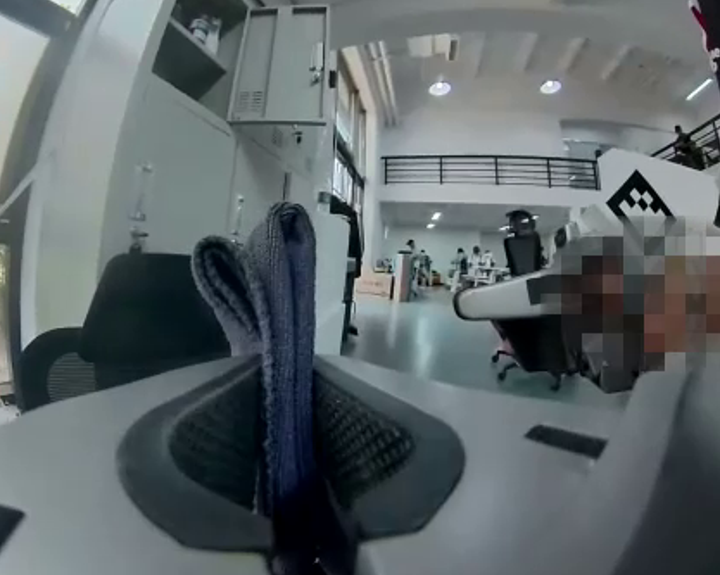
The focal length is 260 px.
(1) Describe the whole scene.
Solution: A gripper in the foreground holds a folded blue-grey cloth upright above a pale surface. Behind it are grey metal lockers, black office chairs and a shiny floor. Farther back, several people are in an open work area below a balcony with a dark railing, and part of the right side is pixelated.
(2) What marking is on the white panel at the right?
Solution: A black diamond with a white blocky pattern inside
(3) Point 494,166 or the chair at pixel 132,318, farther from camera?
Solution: Point 494,166
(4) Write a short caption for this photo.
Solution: A gripper holds a folded cloth in a bright, high-ceilinged workspace with lockers and office chairs.
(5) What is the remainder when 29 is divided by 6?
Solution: The remainder is 5, because 6 times 4 is 24 and 29 minus 24 is 5.
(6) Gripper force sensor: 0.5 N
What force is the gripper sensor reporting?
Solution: 0.5 N
